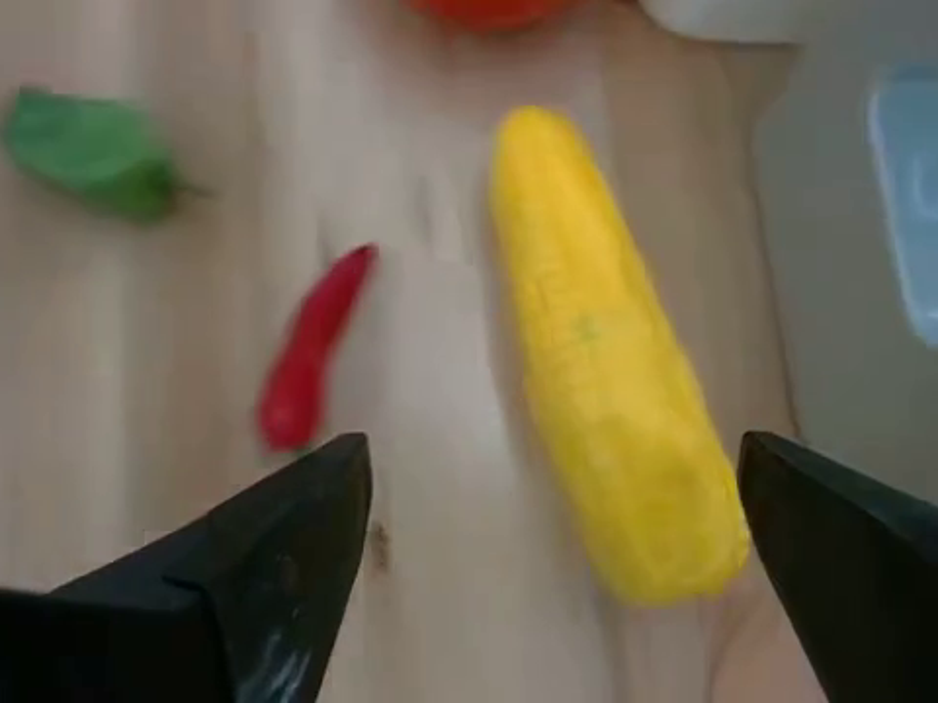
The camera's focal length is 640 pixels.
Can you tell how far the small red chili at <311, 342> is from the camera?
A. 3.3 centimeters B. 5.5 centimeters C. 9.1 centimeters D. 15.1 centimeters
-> D. 15.1 centimeters
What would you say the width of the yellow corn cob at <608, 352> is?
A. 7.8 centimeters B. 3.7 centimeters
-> B. 3.7 centimeters
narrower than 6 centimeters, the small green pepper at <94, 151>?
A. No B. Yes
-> B. Yes
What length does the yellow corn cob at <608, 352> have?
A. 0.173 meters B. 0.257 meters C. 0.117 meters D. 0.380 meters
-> C. 0.117 meters
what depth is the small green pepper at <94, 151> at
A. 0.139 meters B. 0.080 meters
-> A. 0.139 meters
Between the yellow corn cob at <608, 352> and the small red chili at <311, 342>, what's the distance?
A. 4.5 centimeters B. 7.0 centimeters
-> B. 7.0 centimeters
